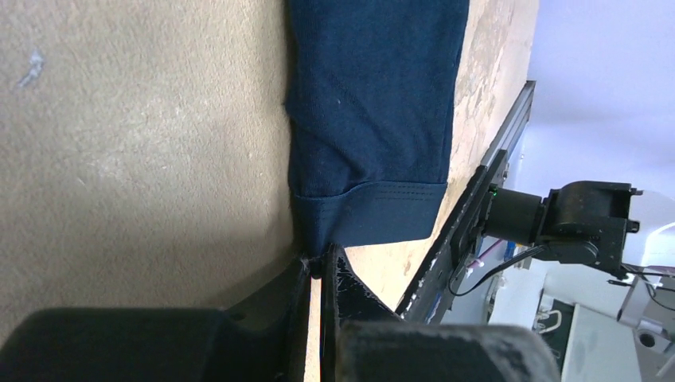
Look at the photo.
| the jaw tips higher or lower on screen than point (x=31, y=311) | higher |
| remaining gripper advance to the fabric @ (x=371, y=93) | 1.7 inches |
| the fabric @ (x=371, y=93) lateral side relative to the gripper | right |
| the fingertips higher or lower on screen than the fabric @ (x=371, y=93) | lower |
